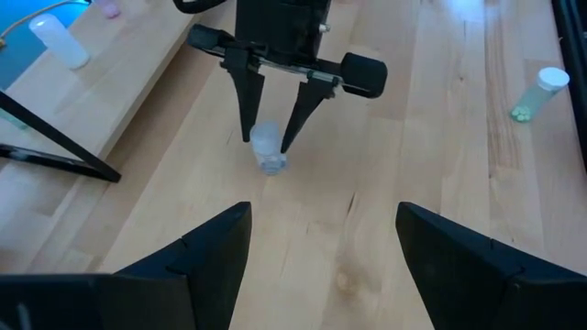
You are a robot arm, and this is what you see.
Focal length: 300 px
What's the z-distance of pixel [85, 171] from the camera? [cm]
36.1 centimetres
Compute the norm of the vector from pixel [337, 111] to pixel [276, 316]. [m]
0.248 metres
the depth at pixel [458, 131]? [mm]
352 millimetres
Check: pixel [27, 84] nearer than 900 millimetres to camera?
Yep
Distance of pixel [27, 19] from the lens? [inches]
84.7 inches
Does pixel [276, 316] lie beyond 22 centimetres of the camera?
Yep
